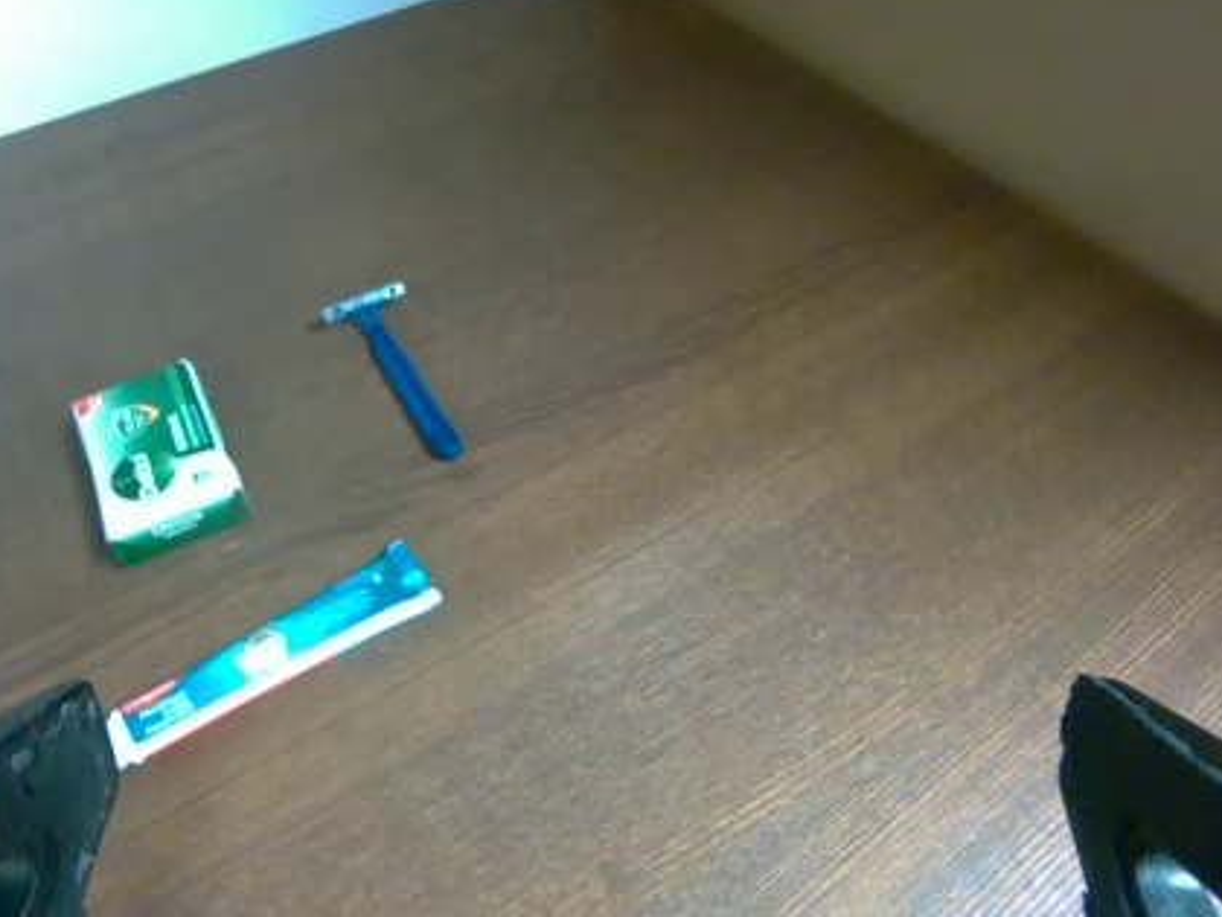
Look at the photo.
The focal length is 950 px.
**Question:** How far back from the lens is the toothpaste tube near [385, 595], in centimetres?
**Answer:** approximately 38.3 cm

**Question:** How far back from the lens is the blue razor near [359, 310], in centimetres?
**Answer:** approximately 50.1 cm

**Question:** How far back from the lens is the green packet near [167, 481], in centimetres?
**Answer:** approximately 40.2 cm

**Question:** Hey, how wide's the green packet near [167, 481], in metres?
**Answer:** approximately 0.055 m

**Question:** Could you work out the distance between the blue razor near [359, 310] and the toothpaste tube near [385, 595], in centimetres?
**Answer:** approximately 17.6 cm

